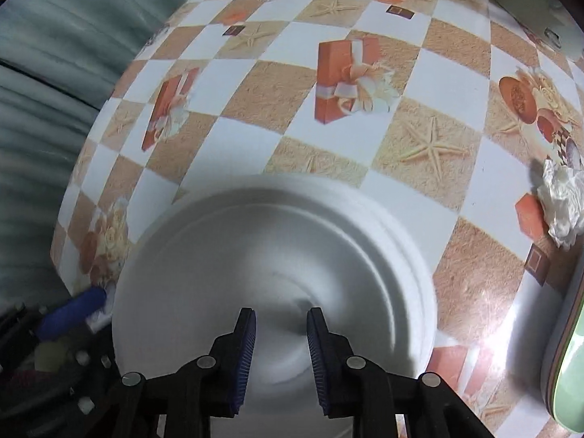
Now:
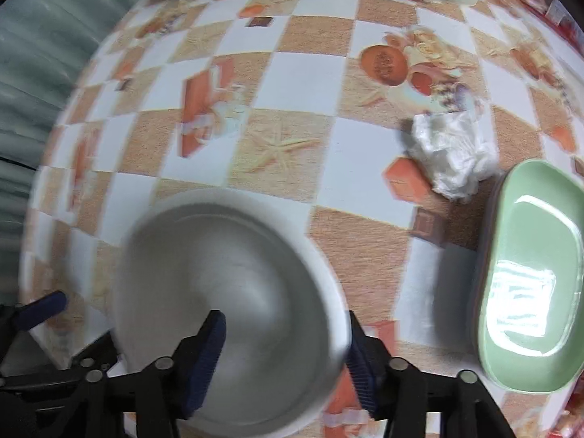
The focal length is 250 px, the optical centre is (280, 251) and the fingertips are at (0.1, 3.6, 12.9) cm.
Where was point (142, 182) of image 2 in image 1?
[259, 135]
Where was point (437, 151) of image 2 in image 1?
[559, 199]
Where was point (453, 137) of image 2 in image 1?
[569, 190]
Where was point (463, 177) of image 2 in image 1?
[568, 228]
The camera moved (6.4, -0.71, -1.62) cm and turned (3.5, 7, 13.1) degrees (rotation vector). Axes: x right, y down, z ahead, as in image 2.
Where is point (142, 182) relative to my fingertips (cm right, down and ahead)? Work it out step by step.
Match in image 1: (259, 135)
Lens distortion: too large to triangulate
Depth by eye ≈ 18.2 cm
Right of the camera ≈ -11.6 cm
Down from the camera ≈ -5.8 cm
Offset = (right, down, depth) - fingertips = (-11.6, -5.8, 18.2) - (0.1, 3.6, 12.9) = (-11.7, -9.4, 5.3) cm
Between the fingers? no
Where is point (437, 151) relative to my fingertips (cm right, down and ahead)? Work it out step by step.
Match in image 1: (559, 199)
Lens distortion: too large to triangulate
Depth by eye ≈ 11.8 cm
Right of the camera ≈ 9.3 cm
Down from the camera ≈ -6.0 cm
Offset = (right, down, depth) - fingertips = (9.3, -6.0, 11.8) - (0.1, 3.6, 12.9) = (9.2, -9.6, -1.1) cm
Between the fingers? no
